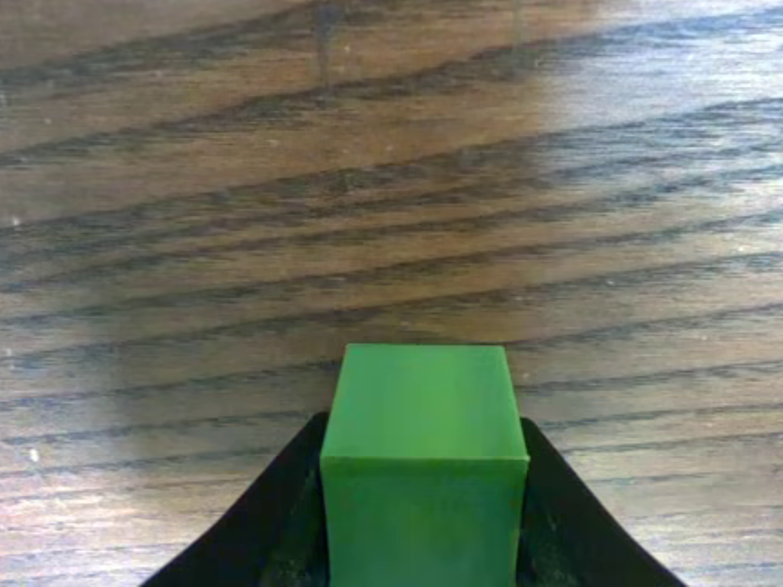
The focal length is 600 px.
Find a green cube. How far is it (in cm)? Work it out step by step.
Location: (424, 457)
Edges: (322, 466), (525, 466)
Size in pixels = 525 - 322 = 203 px
Actual size ≈ 2.6 cm
Depth = focal length * actual size / size in pixels = 600 * 2.6 / 203 = 7.7 cm
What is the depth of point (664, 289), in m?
0.093
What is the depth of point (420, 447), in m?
0.077
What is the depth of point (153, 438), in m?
0.105
